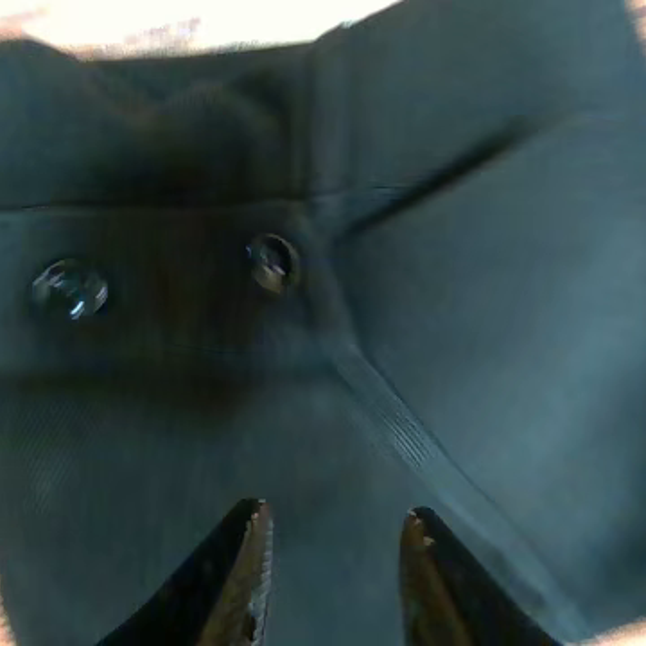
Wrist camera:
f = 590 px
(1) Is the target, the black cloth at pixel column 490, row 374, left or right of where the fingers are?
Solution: right
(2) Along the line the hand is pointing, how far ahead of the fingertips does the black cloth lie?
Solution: 3.4 inches
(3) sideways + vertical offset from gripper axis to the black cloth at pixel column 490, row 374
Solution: 1.9 inches right, 0.9 inches down
